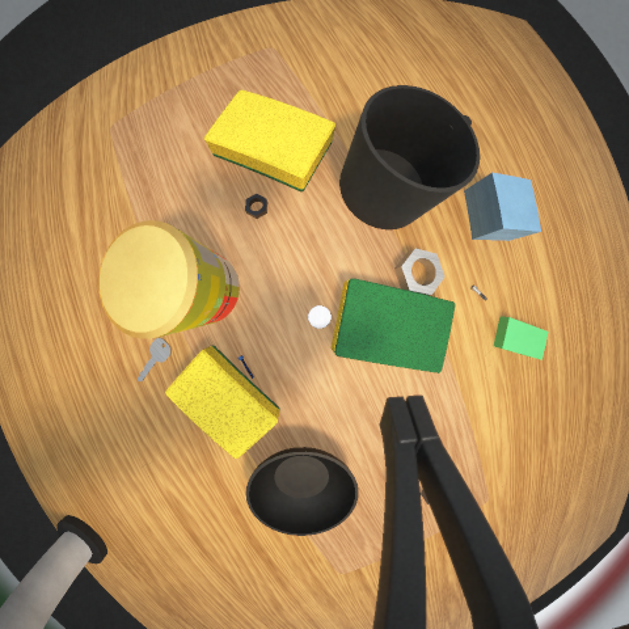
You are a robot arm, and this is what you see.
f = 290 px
how far is the sponge at (392, 326) away from the gripper tips
(A) 5.4 inches (B) 9.1 inches
A

Determine whether the gripper is lined up with the coin to a tolerance of 1.2 inches.
(A) Yes (B) No
B

Give the straight-line distance between the mug and the tool tip.
(A) 13.7 inches (B) 19.7 inches (C) 6.6 inches (D) 9.5 inches
D

Need the left-right offset of the bowl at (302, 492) wrt the fingertips.
(A) 1.5 inches left (B) 1.5 inches right
A

Approach-axis distance from fingertips to the nut at (252, 201), please.
(A) 7.9 inches (B) 4.3 inches (C) 14.6 inches
A

How far left/right must the TCP travel to sit in line with the sponge at (223, 401)?
(A) 4.1 inches right (B) 4.1 inches left
B

Relative to the gripper, is the nut at (252, 201) on the left?
(A) Yes (B) No
A

how far is the bowl in front of gripper along the direction its pointing
(A) 4.4 inches (B) 2.4 inches
B

